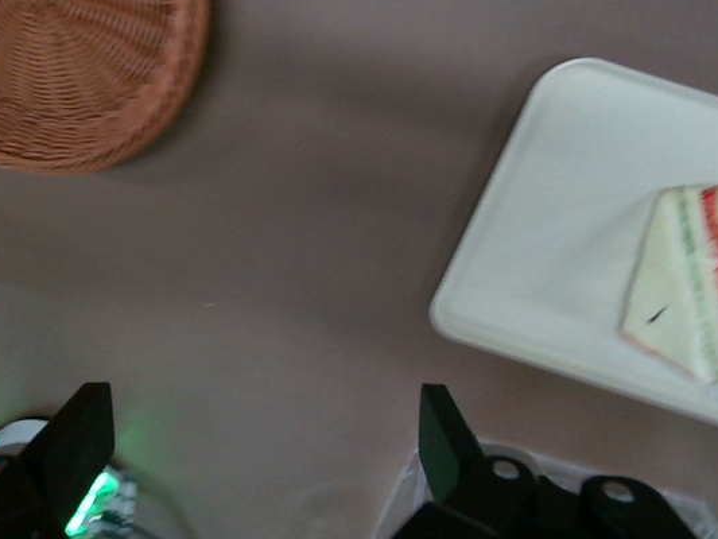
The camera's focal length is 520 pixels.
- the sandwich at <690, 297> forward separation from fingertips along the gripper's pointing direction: 274mm
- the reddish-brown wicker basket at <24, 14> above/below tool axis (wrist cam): 175mm up
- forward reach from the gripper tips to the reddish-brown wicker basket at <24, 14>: 288mm
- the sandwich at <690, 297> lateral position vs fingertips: 340mm right
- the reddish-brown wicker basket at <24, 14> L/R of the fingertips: Left
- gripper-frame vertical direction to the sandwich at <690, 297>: Down
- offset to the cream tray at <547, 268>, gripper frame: 221mm right / 36mm down / 287mm forward
